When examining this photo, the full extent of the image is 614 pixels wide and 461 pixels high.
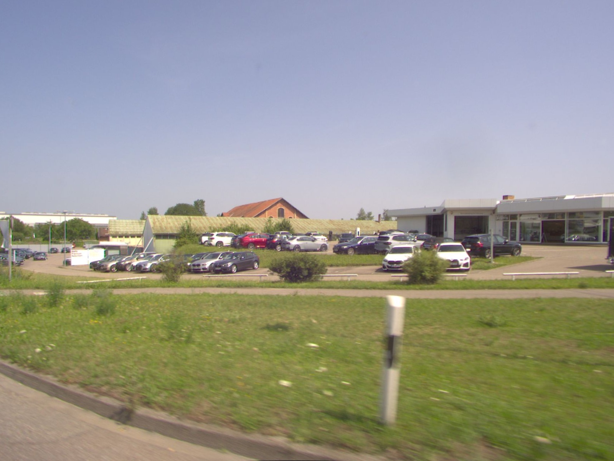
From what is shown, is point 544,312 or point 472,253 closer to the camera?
point 544,312

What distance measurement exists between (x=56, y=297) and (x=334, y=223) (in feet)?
239

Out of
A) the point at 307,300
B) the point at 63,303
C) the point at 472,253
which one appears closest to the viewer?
the point at 63,303

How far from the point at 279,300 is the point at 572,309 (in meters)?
7.42

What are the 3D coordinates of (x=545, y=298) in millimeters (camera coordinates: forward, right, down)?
(10976, 6763, 1857)

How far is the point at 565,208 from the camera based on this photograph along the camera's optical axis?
39.6 m

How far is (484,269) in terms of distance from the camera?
21.6 meters

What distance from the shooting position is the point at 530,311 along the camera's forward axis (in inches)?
370

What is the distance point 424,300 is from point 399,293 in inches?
85.9

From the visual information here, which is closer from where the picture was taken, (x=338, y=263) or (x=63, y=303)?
(x=63, y=303)

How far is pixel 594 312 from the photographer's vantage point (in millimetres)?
9018

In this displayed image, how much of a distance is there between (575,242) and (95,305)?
4552cm

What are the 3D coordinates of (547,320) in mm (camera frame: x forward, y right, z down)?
(8309, 5175, 1869)

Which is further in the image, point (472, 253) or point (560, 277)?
point (472, 253)

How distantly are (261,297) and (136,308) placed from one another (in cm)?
409

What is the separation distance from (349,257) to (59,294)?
21769 millimetres

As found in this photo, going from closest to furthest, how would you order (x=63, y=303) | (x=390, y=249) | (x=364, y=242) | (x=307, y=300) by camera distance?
(x=63, y=303)
(x=307, y=300)
(x=390, y=249)
(x=364, y=242)

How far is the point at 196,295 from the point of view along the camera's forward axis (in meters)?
11.2

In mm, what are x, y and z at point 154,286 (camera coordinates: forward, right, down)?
(13953, -5750, 2027)

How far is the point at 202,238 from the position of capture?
137 feet

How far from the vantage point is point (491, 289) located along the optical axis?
13382mm

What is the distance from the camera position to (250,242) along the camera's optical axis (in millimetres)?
36582

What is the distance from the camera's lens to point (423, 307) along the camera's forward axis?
9924 millimetres
